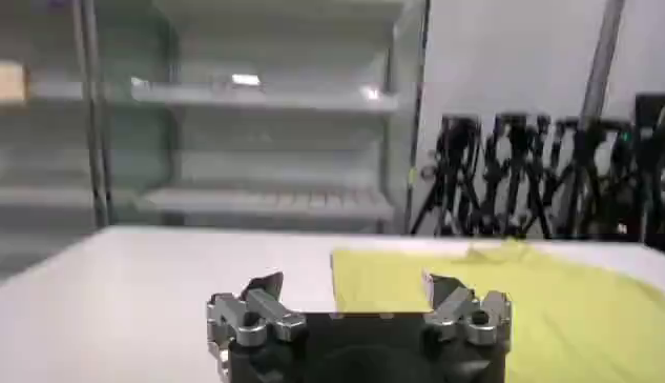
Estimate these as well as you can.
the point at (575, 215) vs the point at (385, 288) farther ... The point at (575, 215)
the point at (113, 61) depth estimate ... 43.6 inches
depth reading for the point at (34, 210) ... 46.8 inches
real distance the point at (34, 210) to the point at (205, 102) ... 27.8 inches
